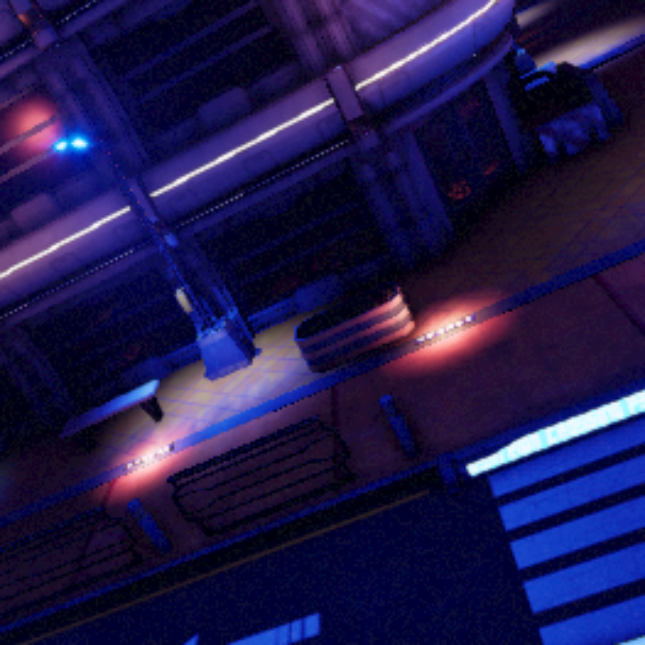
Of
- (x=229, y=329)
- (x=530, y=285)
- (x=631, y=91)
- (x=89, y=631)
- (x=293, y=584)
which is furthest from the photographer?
(x=631, y=91)

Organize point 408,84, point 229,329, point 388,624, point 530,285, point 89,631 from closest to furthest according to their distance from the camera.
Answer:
1. point 388,624
2. point 89,631
3. point 530,285
4. point 408,84
5. point 229,329

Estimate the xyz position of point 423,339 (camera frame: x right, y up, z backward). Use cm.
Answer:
(181, -36, -1474)

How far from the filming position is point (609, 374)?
447 inches

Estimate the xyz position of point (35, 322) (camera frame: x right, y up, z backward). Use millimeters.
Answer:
(-7122, -42, -18940)

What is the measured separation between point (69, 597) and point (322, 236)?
9.76 metres

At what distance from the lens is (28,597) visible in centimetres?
1322

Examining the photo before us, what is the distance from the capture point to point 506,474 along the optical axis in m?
10.7

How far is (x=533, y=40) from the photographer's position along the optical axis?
33.4 meters

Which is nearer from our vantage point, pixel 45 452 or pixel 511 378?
pixel 511 378

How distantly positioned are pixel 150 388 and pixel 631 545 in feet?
36.4

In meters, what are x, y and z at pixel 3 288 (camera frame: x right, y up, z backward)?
(-7.33, 0.75, -17.55)

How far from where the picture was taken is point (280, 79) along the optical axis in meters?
16.9

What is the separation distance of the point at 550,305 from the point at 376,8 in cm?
724

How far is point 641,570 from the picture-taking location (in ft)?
27.6

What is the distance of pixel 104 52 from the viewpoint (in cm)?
1678

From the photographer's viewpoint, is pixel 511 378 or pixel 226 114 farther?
pixel 226 114

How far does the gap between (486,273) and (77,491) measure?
31.4 feet

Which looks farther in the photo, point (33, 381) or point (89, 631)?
point (33, 381)

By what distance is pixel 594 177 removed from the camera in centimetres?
1784

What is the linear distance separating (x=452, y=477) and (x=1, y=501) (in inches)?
451

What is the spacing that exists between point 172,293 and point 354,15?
7.39m

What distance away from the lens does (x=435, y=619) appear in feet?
29.7
